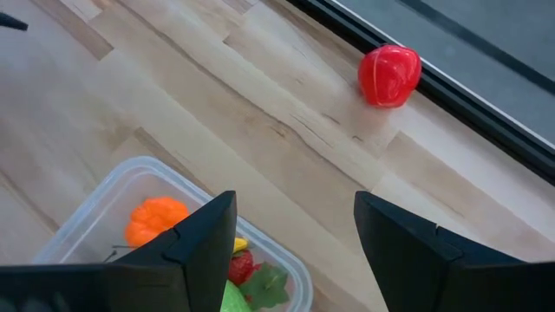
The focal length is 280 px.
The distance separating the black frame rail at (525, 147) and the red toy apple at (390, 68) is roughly 157 millimetres.
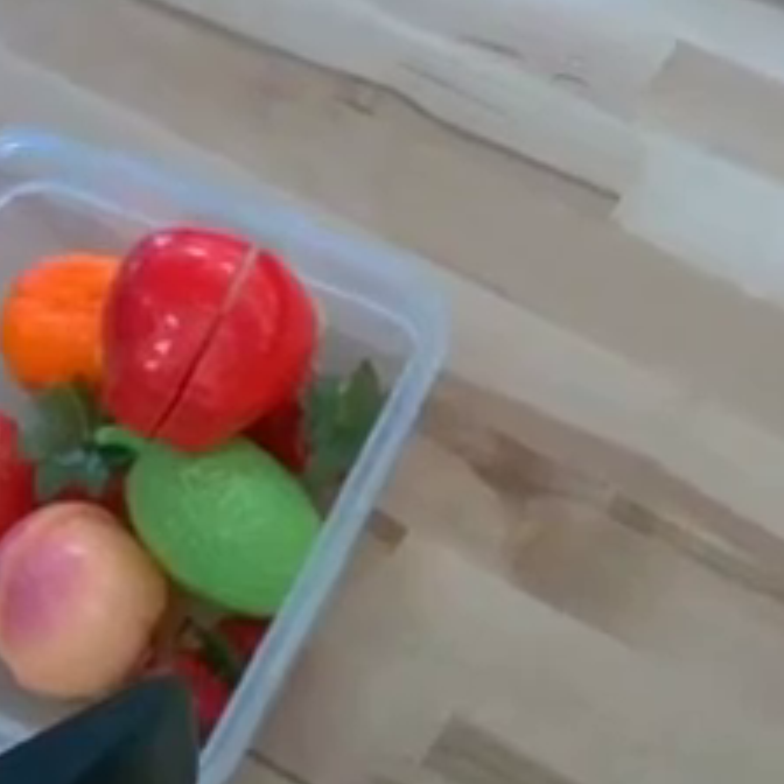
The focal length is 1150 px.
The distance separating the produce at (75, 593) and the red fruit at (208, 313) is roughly 88 millimetres.
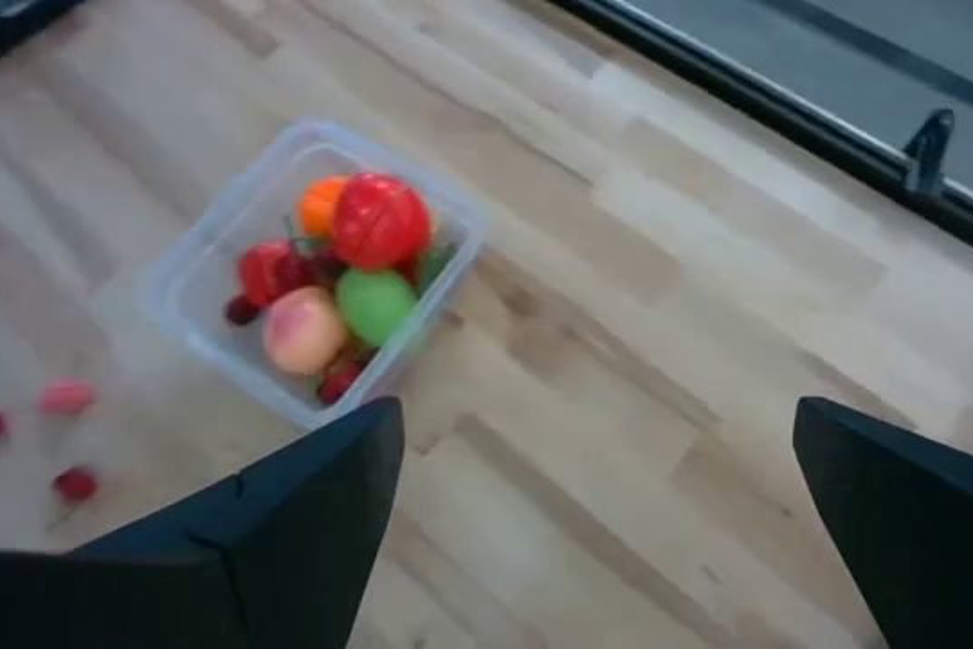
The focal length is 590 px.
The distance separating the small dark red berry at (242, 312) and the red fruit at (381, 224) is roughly 136 millimetres.
